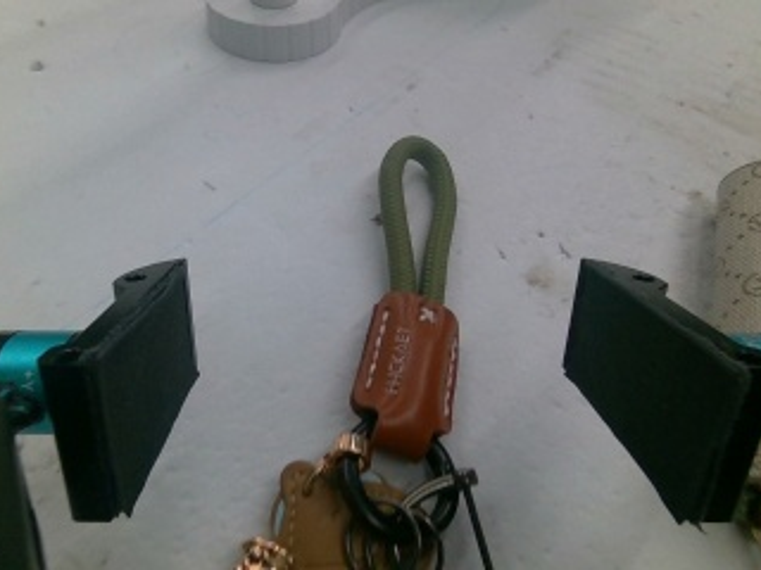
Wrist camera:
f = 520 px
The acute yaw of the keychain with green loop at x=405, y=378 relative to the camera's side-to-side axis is 85 degrees.
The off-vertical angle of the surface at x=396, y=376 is 87 degrees.
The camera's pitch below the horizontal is 53 degrees.
